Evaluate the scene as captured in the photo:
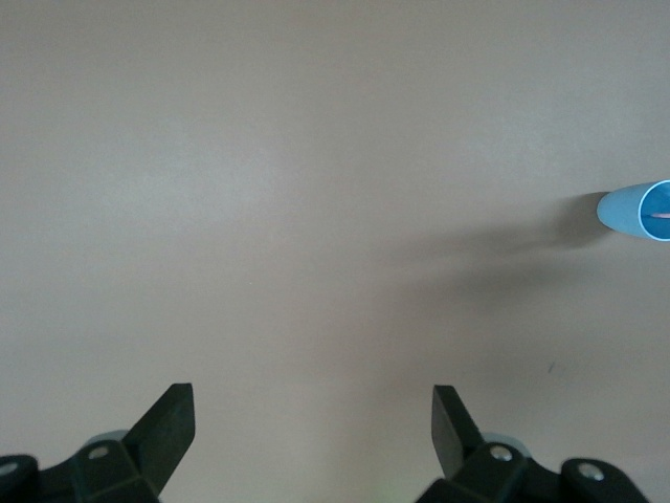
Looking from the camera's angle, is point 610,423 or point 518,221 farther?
point 610,423

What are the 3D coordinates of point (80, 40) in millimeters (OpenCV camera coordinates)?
(-374, -312, 583)

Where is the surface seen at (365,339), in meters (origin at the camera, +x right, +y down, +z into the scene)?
(0.044, 0.132, 0.648)

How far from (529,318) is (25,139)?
820 mm

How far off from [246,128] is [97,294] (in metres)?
0.351

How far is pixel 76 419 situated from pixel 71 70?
54.9 centimetres

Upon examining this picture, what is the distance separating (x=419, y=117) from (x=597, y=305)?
409mm

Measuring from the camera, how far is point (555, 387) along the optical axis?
26.00 inches

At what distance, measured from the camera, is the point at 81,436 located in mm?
670

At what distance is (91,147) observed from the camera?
1.980 ft

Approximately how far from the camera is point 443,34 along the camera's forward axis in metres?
0.584

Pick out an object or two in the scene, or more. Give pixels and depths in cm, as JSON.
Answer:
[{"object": "blue cup", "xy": [637, 210], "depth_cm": 52.5}]

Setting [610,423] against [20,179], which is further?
[610,423]

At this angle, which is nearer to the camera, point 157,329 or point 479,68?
point 479,68

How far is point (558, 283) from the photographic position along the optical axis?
0.636 m

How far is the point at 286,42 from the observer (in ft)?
1.917

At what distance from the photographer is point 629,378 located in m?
0.659

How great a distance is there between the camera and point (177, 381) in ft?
2.154
